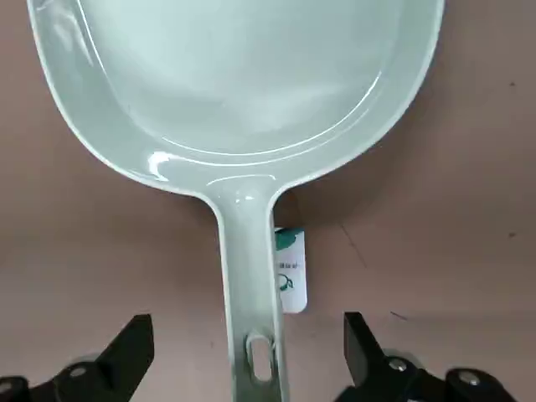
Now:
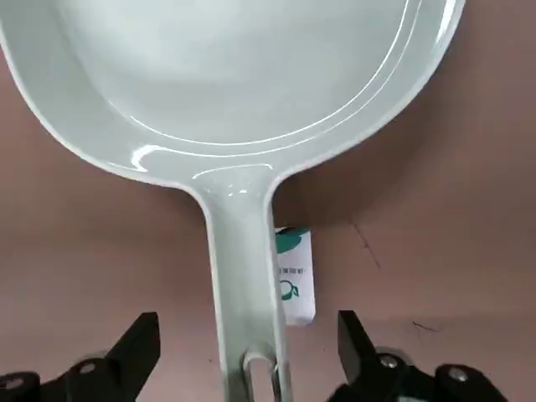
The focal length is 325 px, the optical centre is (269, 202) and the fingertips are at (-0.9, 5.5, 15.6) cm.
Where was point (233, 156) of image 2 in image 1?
[239, 165]
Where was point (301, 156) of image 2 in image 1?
[300, 169]
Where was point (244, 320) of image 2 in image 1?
[248, 314]
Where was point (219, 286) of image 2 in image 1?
[228, 285]
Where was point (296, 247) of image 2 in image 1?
[291, 245]
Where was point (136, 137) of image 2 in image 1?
[155, 147]
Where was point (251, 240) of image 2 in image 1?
[255, 241]
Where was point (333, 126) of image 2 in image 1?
[328, 140]
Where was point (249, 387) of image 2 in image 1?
[251, 364]
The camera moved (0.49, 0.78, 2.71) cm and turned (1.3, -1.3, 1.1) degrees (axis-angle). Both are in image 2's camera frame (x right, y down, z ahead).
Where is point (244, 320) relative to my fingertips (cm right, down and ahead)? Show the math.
In image 1: (248, 314)
Lens distortion: small, but the point shifts too little to triangulate reliably
Depth by eye ≈ 14.6 cm
Right of the camera = (x - centre x) · depth / focal length = (244 - 269) · 14.6 / 325 = -1.1 cm
Down from the camera = (y - centre y) · depth / focal length = (320 - 202) · 14.6 / 325 = 5.3 cm
From the fingertips = (right, down, depth) - fingertips = (-1.1, 5.3, 14.6) - (-0.9, 5.5, 15.6) = (-0.2, -0.2, -1.0) cm
Would closing now pinch that exact spot? yes
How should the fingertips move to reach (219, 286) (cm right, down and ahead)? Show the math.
In image 1: (228, 285)
Lens distortion: small
Without the rotation = (228, 285) rotated by (-1.3, 1.3, -1.1) degrees = (237, 293)
Disparity in x = 237 - 219 = 18 px
Pixels from centre = 237 - 269 = -32 px
Depth = (focal length · move right - pixels from centre · move ahead) / disparity = (325 · 0.49 - (-32) · 2.71) / 18 = (159.25 - (-86.72)) / 18 = 245.97 / 18 = 13.7 cm
Right of the camera = (x - centre x) · depth / focal length = (219 - 269) · 13.7 / 325 = -2.1 cm
Down from the camera = (y - centre y) · depth / focal length = (286 - 202) · 13.7 / 325 = 3.5 cm
From the fingertips = (right, down, depth) - fingertips = (-2.1, 3.5, 13.7) - (-0.9, 5.5, 15.6) = (-1.2, -2.0, -1.9) cm
Would closing now pinch that exact spot? no
